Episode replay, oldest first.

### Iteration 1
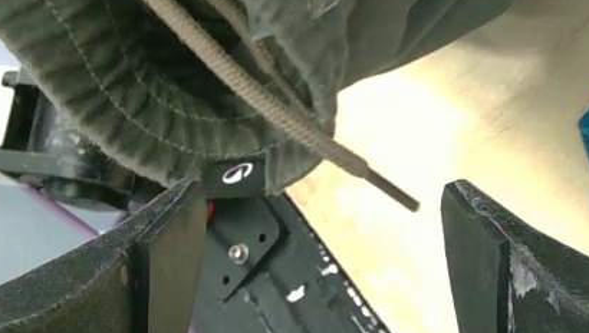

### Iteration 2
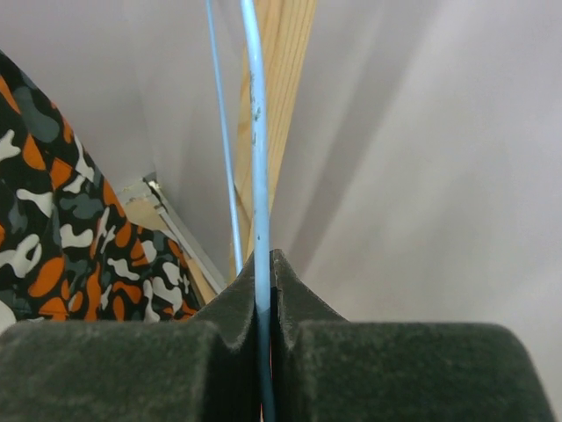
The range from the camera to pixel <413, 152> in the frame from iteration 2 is 9.7 inches.
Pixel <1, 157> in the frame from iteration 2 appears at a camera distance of 8.0 inches.
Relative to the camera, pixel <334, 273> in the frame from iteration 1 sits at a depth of 15.2 inches.
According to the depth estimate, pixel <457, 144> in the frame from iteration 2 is 8.7 inches from the camera.
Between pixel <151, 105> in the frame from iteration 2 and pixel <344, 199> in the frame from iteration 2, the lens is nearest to pixel <344, 199> in the frame from iteration 2.
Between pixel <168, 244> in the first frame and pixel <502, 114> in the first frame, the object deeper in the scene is pixel <502, 114> in the first frame.
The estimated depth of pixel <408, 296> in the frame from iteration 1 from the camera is 14.0 inches.
